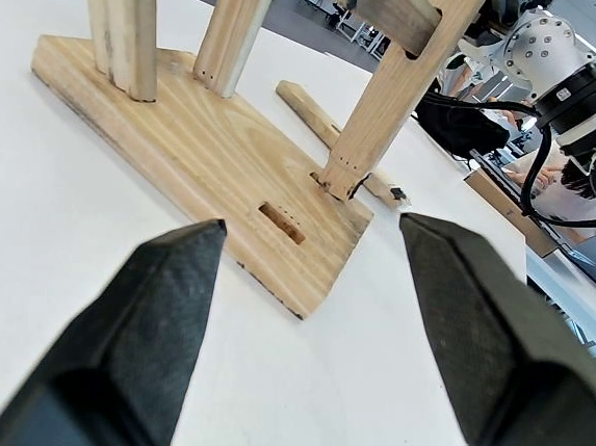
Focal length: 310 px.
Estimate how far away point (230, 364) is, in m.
0.152
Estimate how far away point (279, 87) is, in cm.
42.0
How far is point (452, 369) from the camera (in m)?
0.069
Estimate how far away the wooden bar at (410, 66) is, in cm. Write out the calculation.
Real size ≈ 3.8 cm
Edge pixels: (386, 53), (433, 79)
Apparent size = √((433 − 386)² + (79 − 53)²) = 54 px
Distance from the camera = focal length × real size / apparent size = 310 × 3.8 / 54 = 21.8 cm
